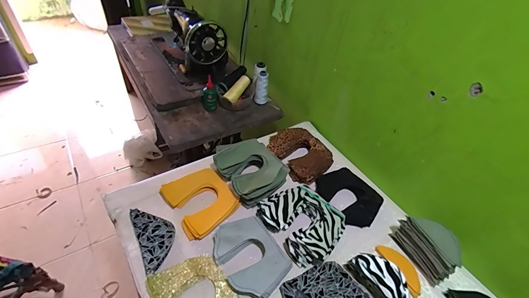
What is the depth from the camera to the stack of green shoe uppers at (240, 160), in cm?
71.2
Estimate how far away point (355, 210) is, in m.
0.680
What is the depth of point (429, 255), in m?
0.568
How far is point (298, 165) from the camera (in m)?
0.774
